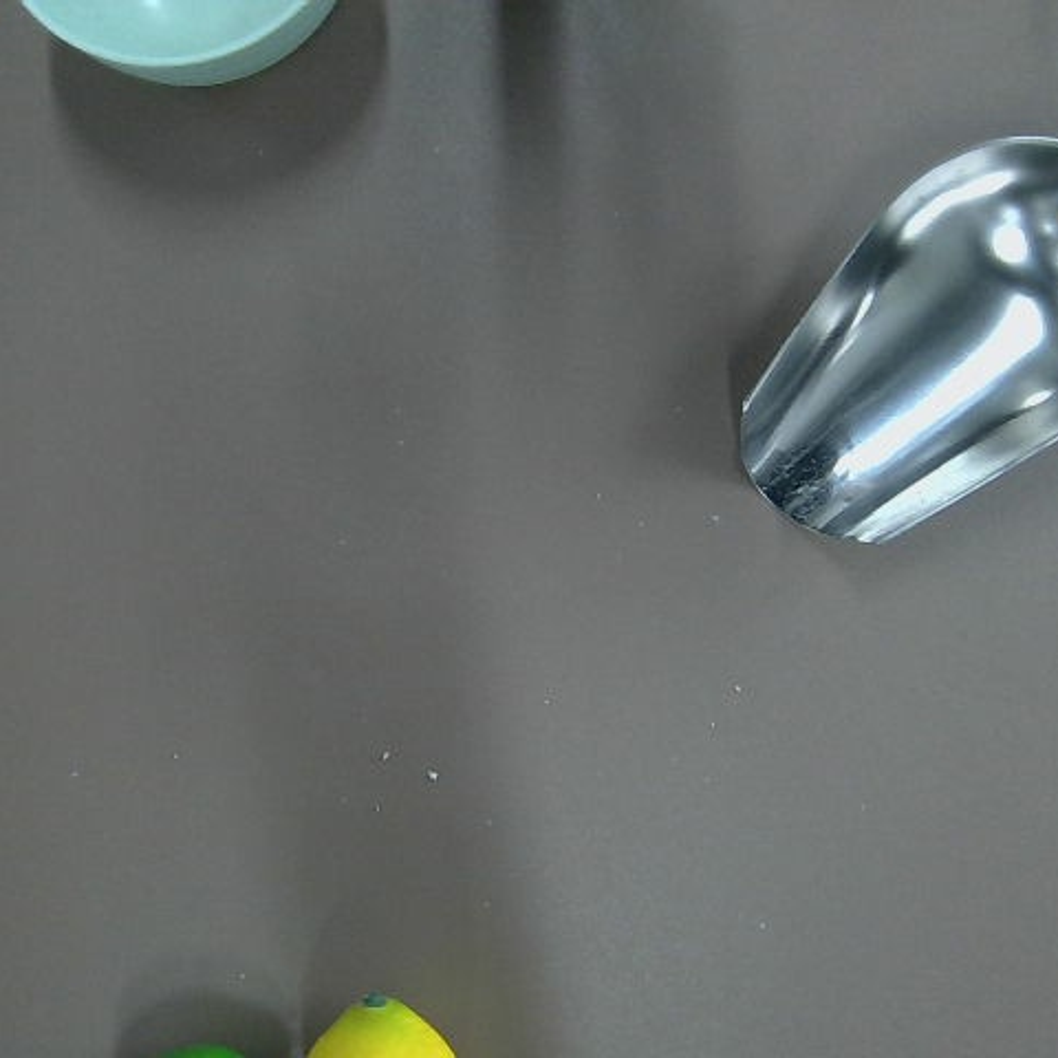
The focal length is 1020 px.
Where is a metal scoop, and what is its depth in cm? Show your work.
Position in the image: (992, 314)
Edges: (898, 199), (1046, 444)
Apparent size = √((1046 − 898)² + (444 − 199)²) = 286 px
True size ≈ 9.9 cm
Distance = focal length × true size / apparent size = 1020 × 9.9 / 286 = 35.3 cm
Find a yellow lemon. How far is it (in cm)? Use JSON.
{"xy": [380, 1026], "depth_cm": 35.5}
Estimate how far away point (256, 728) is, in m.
0.396
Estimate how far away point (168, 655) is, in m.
0.400
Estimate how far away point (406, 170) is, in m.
0.397
